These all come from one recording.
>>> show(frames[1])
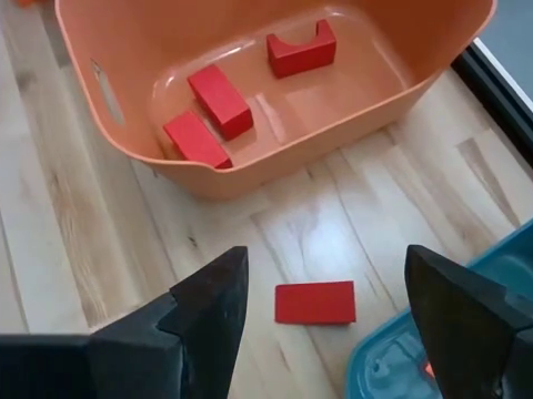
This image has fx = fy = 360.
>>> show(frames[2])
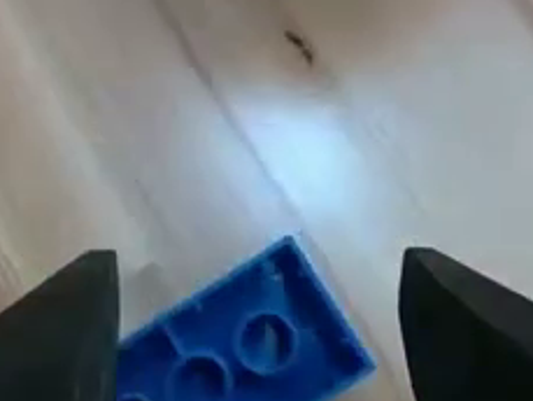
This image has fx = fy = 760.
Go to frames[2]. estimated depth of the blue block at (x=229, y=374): 147 millimetres.
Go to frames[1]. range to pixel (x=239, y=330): 94 millimetres.
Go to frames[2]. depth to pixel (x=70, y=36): 183 millimetres.
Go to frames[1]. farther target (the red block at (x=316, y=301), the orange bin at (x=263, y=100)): The orange bin.
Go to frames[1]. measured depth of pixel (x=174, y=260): 305 millimetres.
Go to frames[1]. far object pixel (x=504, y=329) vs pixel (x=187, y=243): Pixel (x=187, y=243).
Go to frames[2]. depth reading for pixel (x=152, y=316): 174 millimetres.
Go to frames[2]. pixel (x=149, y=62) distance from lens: 184 millimetres.
